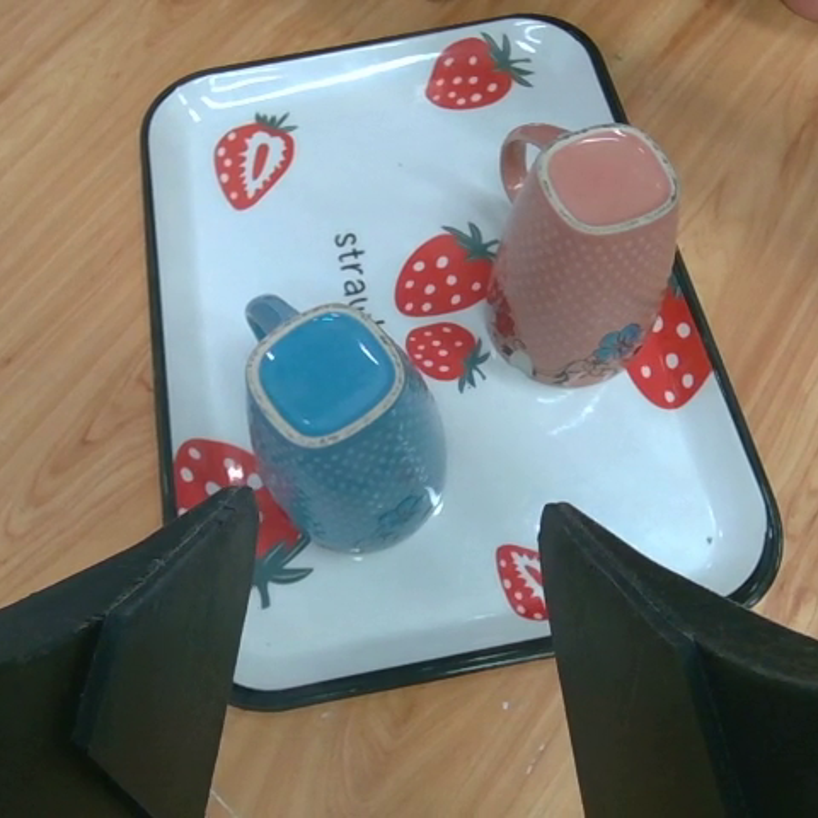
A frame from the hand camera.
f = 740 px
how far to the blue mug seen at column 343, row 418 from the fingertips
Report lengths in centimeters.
Roughly 10.0 centimeters.
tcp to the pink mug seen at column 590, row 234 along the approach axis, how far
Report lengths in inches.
Roughly 5.7 inches.
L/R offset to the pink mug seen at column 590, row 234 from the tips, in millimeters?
Right by 70 millimeters.
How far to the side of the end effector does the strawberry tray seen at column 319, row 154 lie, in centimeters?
Left by 4.8 centimeters.
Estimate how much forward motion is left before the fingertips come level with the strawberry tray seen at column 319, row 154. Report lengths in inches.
Roughly 11.9 inches.
